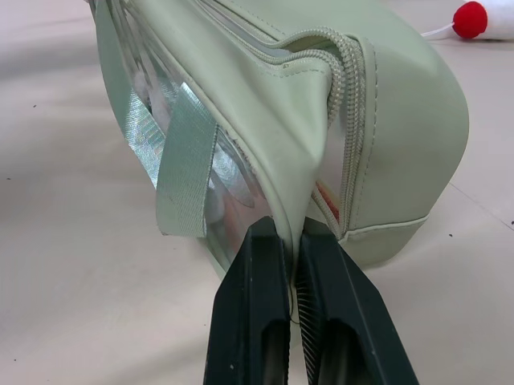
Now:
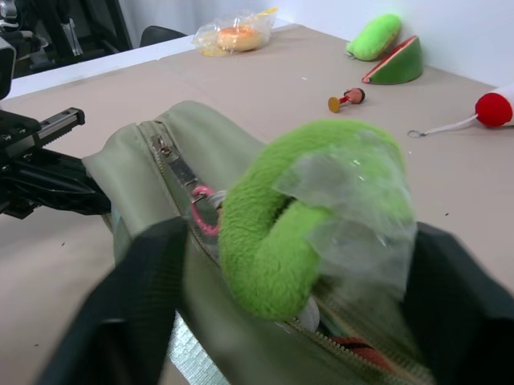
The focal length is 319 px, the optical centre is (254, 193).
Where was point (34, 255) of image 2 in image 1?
[11, 107]
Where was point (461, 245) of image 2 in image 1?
on the gripper
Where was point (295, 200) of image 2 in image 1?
moved
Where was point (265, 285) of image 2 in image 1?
moved
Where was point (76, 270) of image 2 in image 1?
[52, 120]
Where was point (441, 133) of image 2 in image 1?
hidden
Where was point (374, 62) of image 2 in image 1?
out of view
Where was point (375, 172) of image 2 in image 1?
out of view
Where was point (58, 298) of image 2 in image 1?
[34, 140]
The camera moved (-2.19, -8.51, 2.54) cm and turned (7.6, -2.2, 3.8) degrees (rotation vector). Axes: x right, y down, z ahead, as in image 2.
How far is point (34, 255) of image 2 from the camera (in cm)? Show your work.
Same point in image 1: (11, 107)
Lens distortion: small
Without the rotation = (11, 107) rotated by (-7.6, 2.2, -3.8) degrees = (31, 168)
Disparity in y = 168 - 255 = -87 px
Pixels from centre = 168 - 193 = -25 px
Depth = (focal length · move down - pixels from centre · move ahead) / disparity = (319 · (-8.51) - (-25) · 2.54) / (-87) = (-2714.69 - (-63.5)) / (-87) = -2651.19 / (-87) = 30.5 cm
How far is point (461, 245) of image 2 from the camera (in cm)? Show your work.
Same point in image 1: it moves with the camera, so can't triangulate
Depth by eye ≈ 7.3 cm
